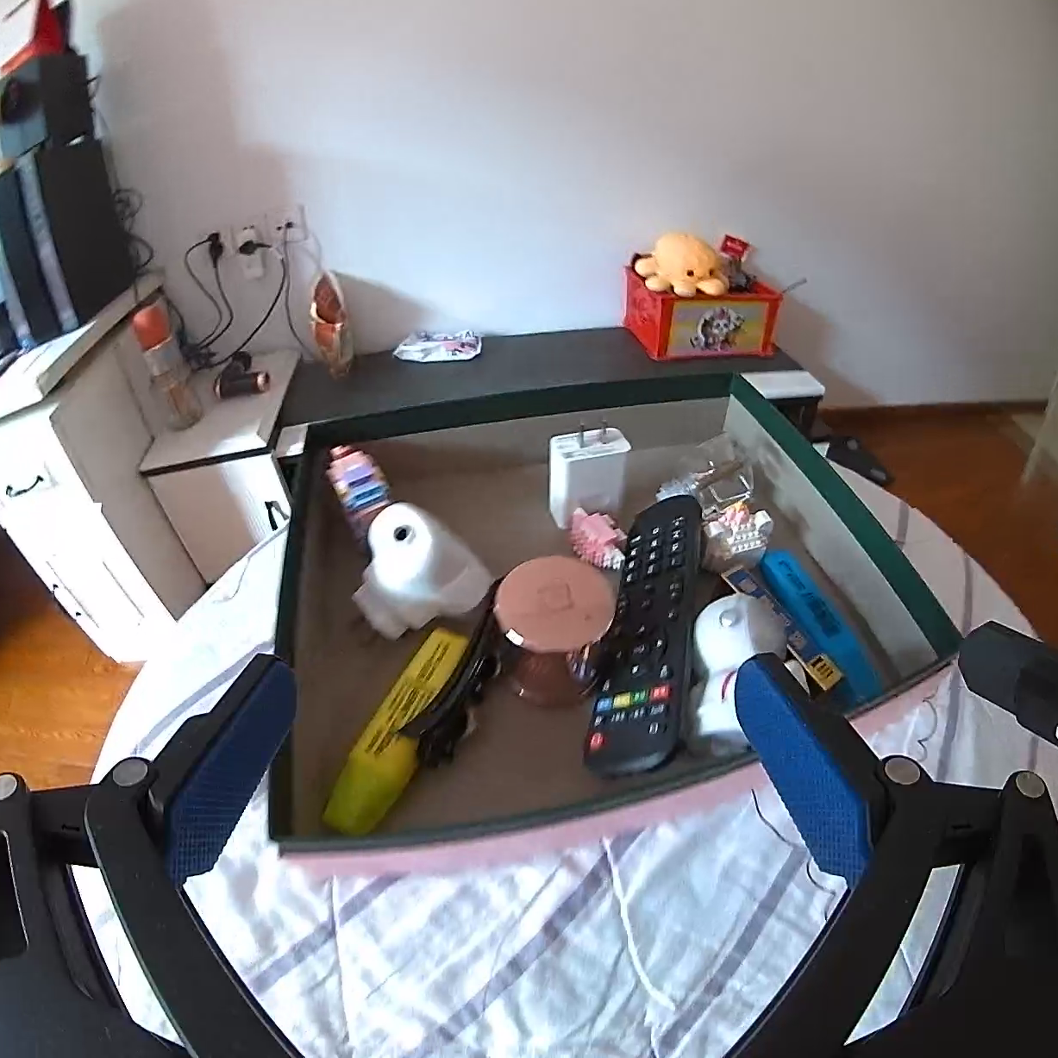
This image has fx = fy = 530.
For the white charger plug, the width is 42 mm.
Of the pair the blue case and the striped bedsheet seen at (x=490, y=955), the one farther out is the blue case.
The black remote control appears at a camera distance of 222 mm.
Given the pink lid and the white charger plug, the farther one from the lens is the white charger plug.
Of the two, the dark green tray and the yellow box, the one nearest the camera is the yellow box.
